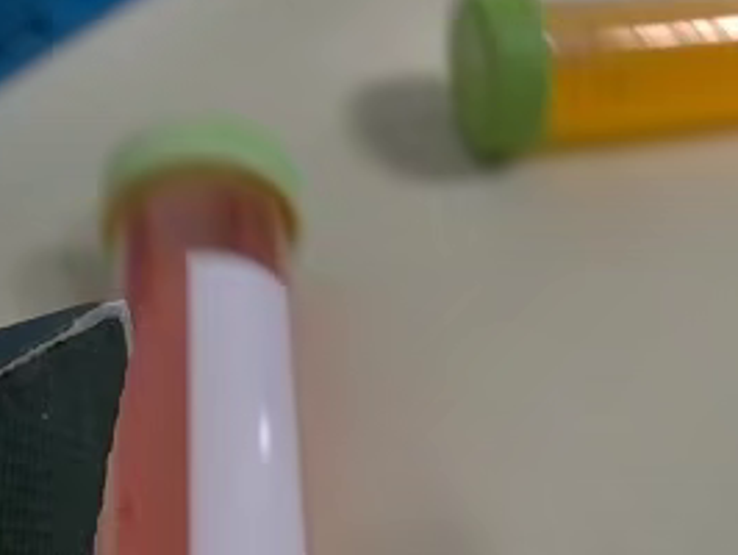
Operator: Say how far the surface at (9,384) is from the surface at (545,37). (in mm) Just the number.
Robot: 154
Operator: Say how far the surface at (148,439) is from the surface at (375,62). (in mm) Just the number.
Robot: 125
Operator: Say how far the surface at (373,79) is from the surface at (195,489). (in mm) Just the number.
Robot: 127
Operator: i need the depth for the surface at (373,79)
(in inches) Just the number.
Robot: 9.6
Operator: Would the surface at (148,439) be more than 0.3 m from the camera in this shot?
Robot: No
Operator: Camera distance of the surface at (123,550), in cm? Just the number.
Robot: 14.2
